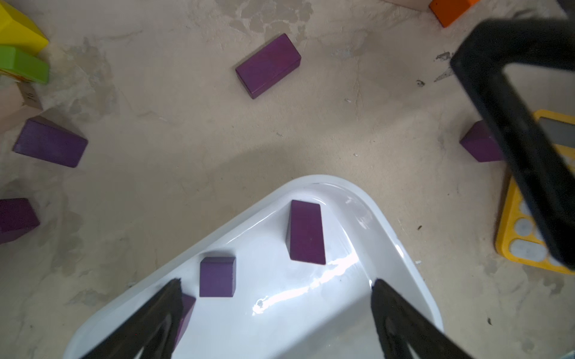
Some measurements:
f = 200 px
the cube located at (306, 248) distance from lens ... 164 mm
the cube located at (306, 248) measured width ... 31 mm
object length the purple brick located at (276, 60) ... 60 mm
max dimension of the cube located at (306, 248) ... 54 mm
